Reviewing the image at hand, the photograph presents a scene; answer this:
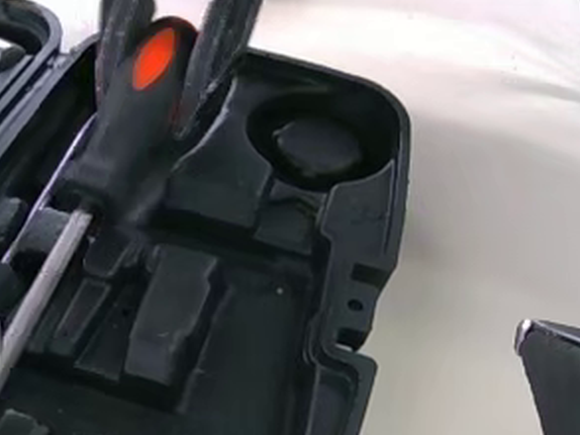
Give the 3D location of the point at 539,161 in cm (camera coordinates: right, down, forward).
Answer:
(10.5, -2.3, 35.1)

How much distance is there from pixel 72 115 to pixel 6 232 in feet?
0.226

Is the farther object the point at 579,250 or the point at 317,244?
the point at 579,250

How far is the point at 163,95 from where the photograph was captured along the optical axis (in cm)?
26.5

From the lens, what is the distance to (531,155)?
0.353 meters

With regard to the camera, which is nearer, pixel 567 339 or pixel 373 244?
pixel 567 339

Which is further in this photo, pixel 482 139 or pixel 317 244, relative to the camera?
pixel 482 139

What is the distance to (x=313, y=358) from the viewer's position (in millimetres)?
225

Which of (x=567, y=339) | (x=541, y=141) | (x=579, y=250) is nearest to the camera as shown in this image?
(x=567, y=339)

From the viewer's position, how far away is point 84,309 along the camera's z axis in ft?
0.760

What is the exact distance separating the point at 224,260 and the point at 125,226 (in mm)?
36

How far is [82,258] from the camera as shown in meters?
0.244

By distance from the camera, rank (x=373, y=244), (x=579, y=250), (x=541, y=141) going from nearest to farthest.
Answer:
(x=373, y=244) → (x=579, y=250) → (x=541, y=141)

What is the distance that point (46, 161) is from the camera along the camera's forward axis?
0.918 feet

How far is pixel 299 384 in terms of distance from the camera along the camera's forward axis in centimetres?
23.2

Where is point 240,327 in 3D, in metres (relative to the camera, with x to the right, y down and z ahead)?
(-0.016, 0.036, 0.251)

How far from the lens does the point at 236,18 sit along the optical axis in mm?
275

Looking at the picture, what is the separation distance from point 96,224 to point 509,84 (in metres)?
0.225

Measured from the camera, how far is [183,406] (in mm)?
226

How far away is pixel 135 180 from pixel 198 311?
2.17 inches

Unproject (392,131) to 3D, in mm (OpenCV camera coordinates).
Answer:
(38, -32, 308)

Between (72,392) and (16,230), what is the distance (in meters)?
0.063

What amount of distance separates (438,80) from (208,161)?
0.492 ft
